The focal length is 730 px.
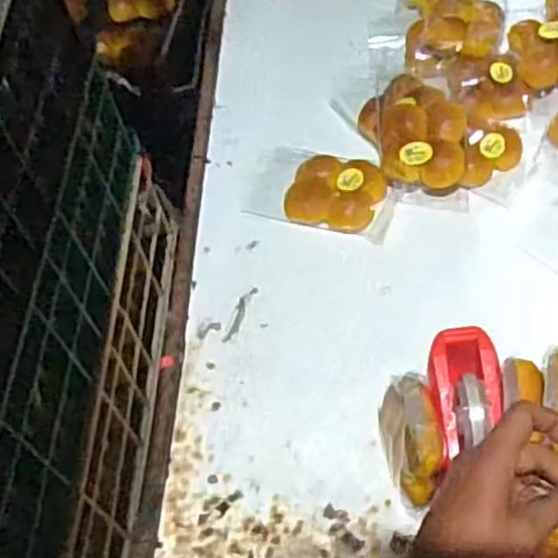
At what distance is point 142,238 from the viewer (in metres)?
0.87

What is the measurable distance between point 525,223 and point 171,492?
513 mm

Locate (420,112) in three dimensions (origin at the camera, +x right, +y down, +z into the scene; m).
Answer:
(0.182, -0.209, 0.926)

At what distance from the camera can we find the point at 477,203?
897 millimetres

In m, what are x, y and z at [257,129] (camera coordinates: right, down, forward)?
(-0.026, -0.208, 1.064)

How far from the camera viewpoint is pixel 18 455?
22.12 inches

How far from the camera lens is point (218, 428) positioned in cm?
79.2

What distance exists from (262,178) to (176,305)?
22.2 centimetres

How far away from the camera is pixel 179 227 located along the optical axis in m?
0.97

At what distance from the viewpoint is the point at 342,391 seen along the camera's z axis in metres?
0.78

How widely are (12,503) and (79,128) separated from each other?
1.156 feet

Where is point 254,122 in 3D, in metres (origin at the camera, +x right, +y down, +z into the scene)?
(-0.030, -0.219, 1.073)

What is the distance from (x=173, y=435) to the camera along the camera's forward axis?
0.80m

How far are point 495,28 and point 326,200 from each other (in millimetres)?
365

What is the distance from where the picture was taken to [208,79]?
1164mm

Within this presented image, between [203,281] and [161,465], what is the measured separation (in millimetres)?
238

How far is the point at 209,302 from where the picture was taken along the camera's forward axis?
89.9 cm

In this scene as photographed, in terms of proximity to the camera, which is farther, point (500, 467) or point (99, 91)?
point (99, 91)

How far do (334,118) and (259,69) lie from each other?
16.9 centimetres
